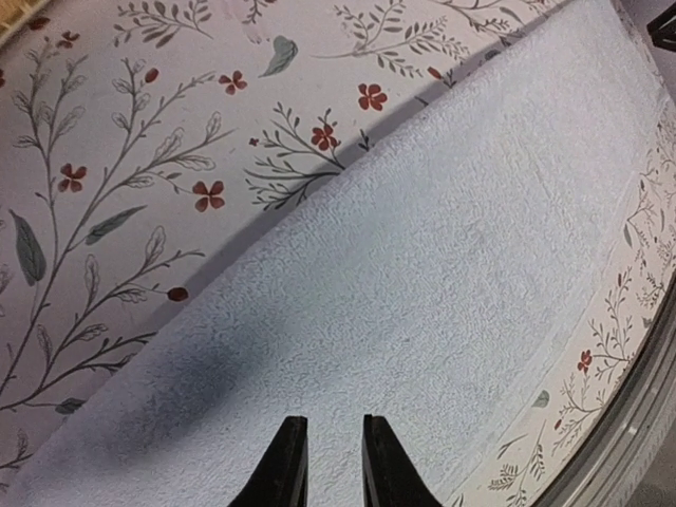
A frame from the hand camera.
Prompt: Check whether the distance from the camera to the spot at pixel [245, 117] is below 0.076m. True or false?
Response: false

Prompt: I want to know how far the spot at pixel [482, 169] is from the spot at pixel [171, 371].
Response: 0.18m

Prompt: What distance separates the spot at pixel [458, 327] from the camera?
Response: 0.17m

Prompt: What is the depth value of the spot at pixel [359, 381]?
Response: 0.15m

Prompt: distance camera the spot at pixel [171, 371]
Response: 0.13m

